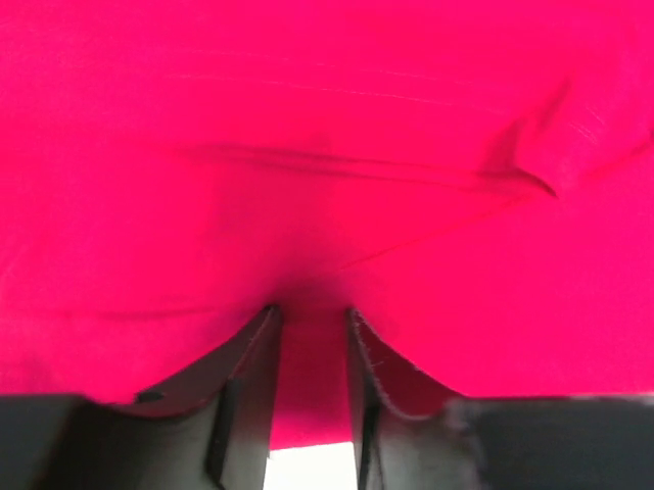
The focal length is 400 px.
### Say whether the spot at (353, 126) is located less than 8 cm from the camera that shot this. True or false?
False.

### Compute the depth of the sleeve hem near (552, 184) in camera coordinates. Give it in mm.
It's about 132 mm away.

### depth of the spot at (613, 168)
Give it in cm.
It's 13.3 cm away.

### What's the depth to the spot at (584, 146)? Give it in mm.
Approximately 128 mm.

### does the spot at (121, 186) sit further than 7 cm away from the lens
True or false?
True.

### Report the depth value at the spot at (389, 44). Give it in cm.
Depth: 12.2 cm.

